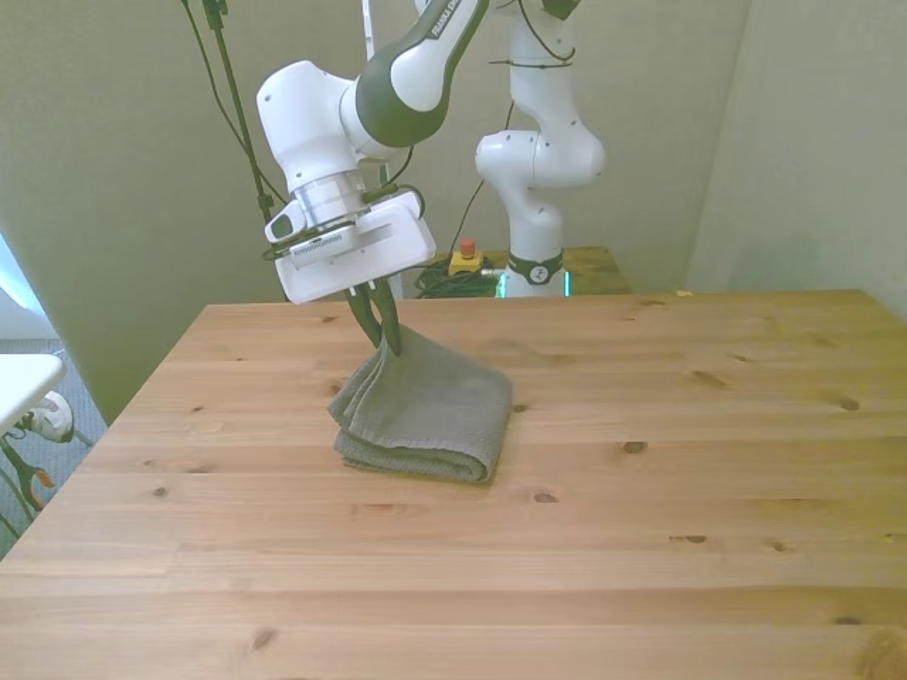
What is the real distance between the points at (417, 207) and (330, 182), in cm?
10.0
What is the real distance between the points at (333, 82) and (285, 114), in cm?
8.3
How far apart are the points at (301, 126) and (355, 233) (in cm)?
12.8
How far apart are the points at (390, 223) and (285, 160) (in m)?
0.135
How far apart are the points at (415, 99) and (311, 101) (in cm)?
12.2
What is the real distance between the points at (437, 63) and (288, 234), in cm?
25.6
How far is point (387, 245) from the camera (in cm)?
65.1
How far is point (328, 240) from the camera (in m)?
0.668
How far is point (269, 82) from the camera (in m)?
0.606
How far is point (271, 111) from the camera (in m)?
0.611
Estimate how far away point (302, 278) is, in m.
0.692
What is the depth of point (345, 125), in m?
0.648
